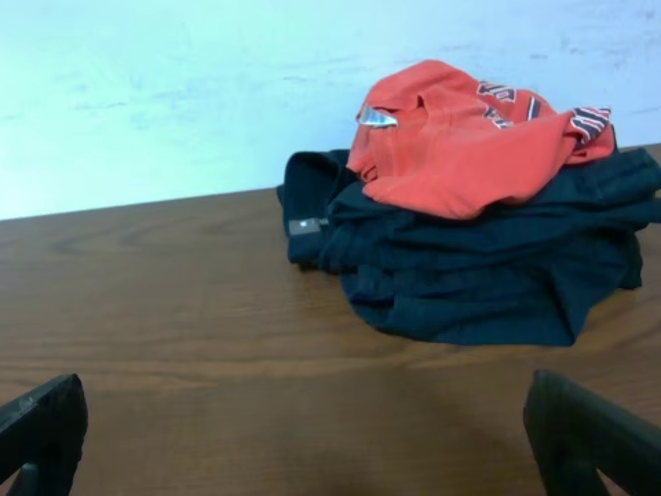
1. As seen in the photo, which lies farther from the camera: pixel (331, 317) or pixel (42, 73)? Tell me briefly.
Pixel (42, 73), by depth.
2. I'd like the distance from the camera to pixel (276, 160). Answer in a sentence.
I'd say 59.9 cm.
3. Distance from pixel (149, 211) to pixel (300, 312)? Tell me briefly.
Looks like 32.3 cm.
